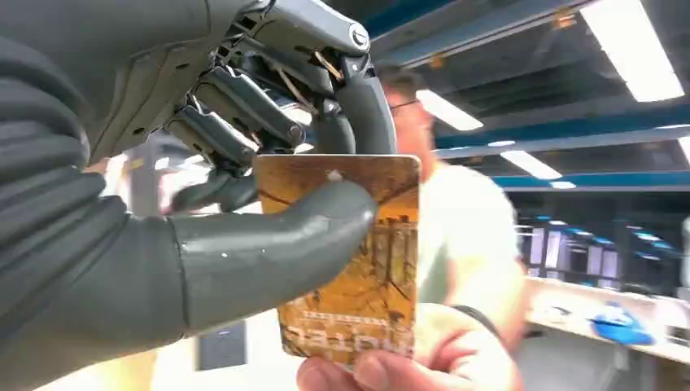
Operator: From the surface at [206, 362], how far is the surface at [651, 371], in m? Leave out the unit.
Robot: 2.371
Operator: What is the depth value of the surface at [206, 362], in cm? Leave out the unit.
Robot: 35.6
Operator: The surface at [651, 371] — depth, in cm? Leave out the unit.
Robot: 181.0
